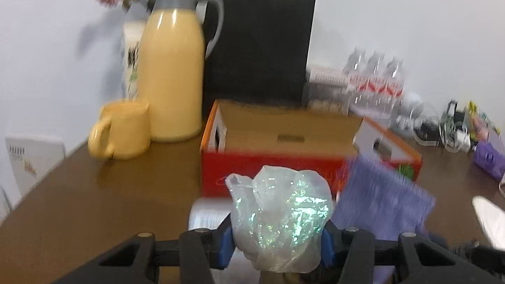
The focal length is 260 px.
Order the iridescent plastic bag and the red cardboard box by distance to the camera: which is closest?
Answer: That's the iridescent plastic bag.
Does the iridescent plastic bag fit in 0.03m of space side to side? True or false?
Answer: false
distance camera the purple cloth pouch seen at (490, 160)
Answer: I'd say 0.541m.
Tell me the distance between the iridescent plastic bag seen at (282, 210) and the purple cloth pouch seen at (490, 160).
Answer: I'd say 0.713m.
